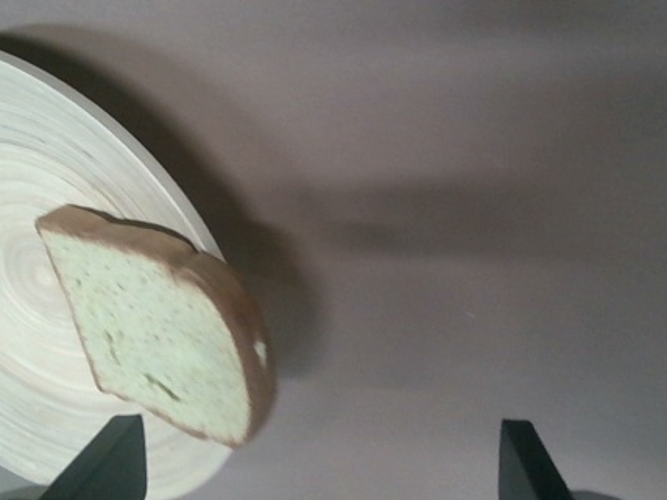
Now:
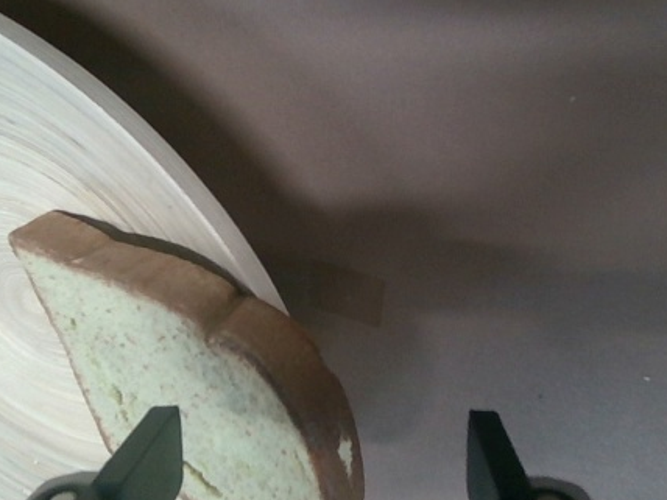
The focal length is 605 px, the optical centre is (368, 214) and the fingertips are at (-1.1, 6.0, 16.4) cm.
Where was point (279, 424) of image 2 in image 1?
[218, 329]
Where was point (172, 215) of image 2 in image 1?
[152, 203]
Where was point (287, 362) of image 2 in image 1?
[224, 288]
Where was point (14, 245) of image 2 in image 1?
[39, 227]
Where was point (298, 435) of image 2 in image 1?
[229, 335]
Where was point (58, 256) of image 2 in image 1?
[72, 231]
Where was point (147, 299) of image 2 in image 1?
[134, 254]
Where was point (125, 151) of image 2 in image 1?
[123, 159]
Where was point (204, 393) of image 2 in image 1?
[171, 317]
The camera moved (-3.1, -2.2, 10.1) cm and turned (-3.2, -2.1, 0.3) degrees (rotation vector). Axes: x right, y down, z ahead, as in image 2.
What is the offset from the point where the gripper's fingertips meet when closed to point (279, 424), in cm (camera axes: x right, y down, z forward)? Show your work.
Match in image 1: (218, 329)
Lens distortion: small
Without the rotation = (218, 329) rotated by (3.2, 2.1, -0.3) degrees = (243, 294)
Disparity in y = 294 - 424 = -130 px
Pixels from centre = 294 - 214 = 80 px
Depth = (focal length * move down - pixels from centre * move ahead) / disparity = (605 * (-2.2) - 80 * 10.1) / (-130) = (-1331 - 808) / (-130) = -2139 / (-130) = 16.5 cm
Right of the camera = (x - centre x) * depth / focal length = (279 - 368) * 16.5 / 605 = -2.4 cm
Down from the camera = (y - centre y) * depth / focal length = (424 - 214) * 16.5 / 605 = 5.7 cm
From the fingertips = (right, down, depth) - fingertips = (-2.4, 5.7, 16.5) - (-1.1, 6.0, 16.4) = (-1.3, -0.3, 0.1) cm
Between the fingers? yes
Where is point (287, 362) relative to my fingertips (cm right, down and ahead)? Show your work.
Match in image 1: (224, 288)
Lens distortion: small
Without the rotation = (224, 288) rotated by (3.2, 2.1, -0.3) degrees = (248, 254)
Disparity in y = 254 - 362 = -108 px
Pixels from centre = 254 - 214 = 40 px
Depth = (focal length * move down - pixels from centre * move ahead) / disparity = (605 * (-2.2) - 40 * 10.1) / (-108) = (-1331 - 404) / (-108) = -1735 / (-108) = 16.1 cm
Right of the camera = (x - centre x) * depth / focal length = (287 - 368) * 16.1 / 605 = -2.2 cm
Down from the camera = (y - centre y) * depth / focal length = (362 - 214) * 16.1 / 605 = 3.9 cm
From the fingertips = (right, down, depth) - fingertips = (-2.2, 3.9, 16.1) - (-1.1, 6.0, 16.4) = (-1.1, -2.1, -0.3) cm
Between the fingers? no
